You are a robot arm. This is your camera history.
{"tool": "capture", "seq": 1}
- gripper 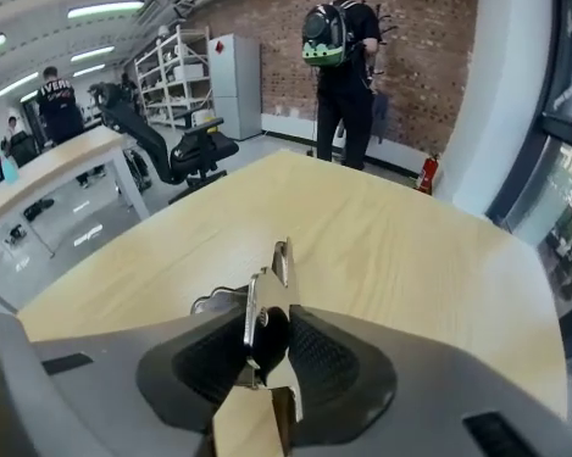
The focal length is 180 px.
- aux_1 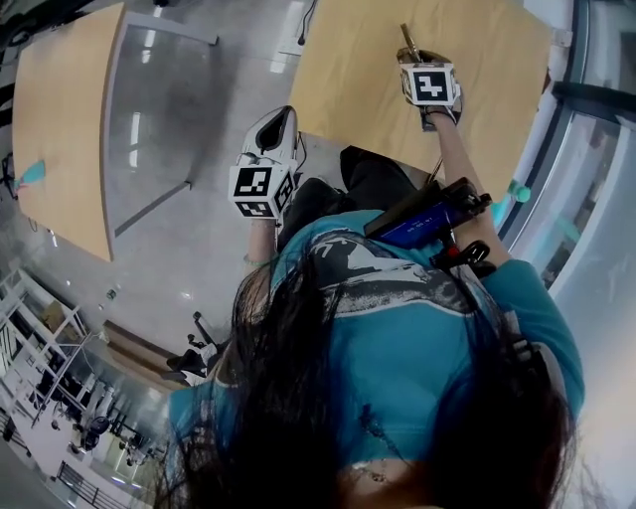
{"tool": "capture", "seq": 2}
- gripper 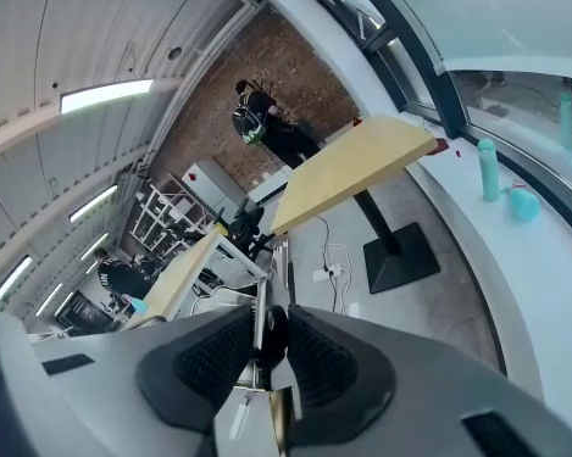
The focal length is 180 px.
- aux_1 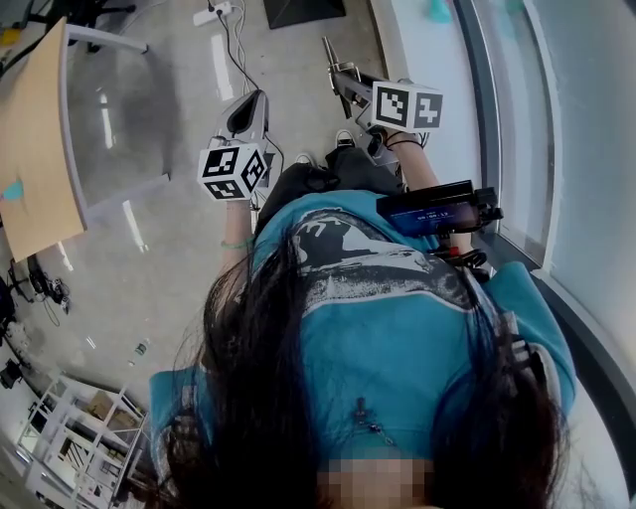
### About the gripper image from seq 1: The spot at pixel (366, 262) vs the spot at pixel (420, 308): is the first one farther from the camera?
yes

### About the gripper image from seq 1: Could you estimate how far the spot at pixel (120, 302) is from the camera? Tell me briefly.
Looks like 14.2 centimetres.

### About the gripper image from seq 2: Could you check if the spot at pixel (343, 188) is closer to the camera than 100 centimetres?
yes

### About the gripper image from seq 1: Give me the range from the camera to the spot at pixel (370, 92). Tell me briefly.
Estimated at 114.6 centimetres.

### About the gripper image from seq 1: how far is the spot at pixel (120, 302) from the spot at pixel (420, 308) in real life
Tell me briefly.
About 29.9 centimetres apart.

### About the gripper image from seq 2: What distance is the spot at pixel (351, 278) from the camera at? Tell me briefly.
119.3 centimetres.

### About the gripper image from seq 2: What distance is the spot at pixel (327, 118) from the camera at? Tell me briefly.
266.7 centimetres, roughly.

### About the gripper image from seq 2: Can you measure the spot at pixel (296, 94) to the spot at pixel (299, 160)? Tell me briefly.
Close to 121.1 centimetres.

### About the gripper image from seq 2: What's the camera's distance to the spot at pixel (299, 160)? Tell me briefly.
Estimated at 234.6 centimetres.

